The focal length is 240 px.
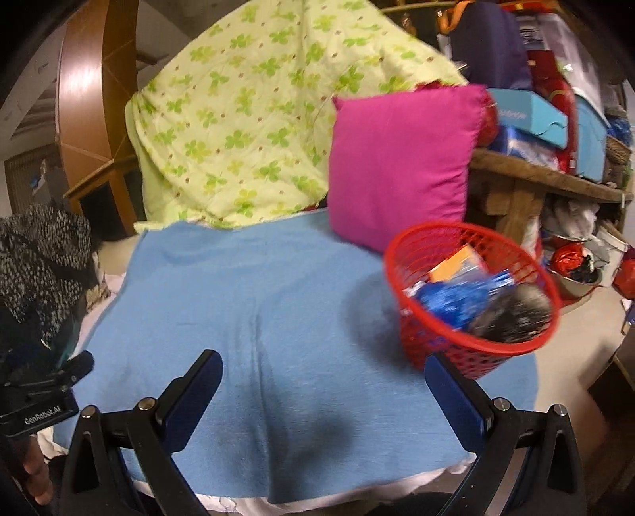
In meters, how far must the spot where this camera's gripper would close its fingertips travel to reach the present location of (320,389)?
0.19

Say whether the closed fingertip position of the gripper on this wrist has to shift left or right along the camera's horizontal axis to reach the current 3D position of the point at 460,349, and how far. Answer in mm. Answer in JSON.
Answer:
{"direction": "right", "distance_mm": 132}

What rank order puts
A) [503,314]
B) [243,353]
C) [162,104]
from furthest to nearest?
[162,104]
[243,353]
[503,314]

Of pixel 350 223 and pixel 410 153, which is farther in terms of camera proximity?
pixel 350 223

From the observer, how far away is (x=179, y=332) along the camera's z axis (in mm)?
410

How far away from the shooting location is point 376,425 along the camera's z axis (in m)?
0.25

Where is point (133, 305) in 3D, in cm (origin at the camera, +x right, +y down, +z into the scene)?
(-50.1, 6.9, 50.8)

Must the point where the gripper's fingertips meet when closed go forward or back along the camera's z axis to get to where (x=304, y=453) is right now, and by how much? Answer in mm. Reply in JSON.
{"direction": "forward", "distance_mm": 100}

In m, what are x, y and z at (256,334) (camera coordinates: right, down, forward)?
(-0.107, 0.089, 0.382)

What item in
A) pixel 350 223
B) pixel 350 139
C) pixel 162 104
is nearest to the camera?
pixel 350 139

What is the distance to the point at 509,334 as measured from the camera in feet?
0.63

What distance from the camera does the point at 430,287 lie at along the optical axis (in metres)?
0.23

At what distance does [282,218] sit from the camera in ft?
2.87

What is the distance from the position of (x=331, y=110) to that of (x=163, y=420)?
2.968 feet

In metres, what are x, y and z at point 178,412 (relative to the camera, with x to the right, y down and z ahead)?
(-0.049, 0.046, 0.065)

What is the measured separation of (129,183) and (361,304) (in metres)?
1.19

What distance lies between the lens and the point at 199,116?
2.705ft

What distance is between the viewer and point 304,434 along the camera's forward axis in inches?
9.71

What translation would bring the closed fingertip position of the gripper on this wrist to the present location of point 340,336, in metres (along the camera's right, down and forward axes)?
(0.028, 0.049, 0.232)

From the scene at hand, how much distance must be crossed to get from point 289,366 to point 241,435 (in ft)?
0.39

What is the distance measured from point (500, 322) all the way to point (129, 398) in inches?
21.20

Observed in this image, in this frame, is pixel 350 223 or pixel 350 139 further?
pixel 350 223

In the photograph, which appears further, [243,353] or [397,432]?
[243,353]

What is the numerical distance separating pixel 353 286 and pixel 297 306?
0.11 m

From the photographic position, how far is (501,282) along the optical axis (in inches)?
10.40

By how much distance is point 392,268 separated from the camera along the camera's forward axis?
0.26 m

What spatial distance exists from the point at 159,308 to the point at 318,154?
0.79 metres
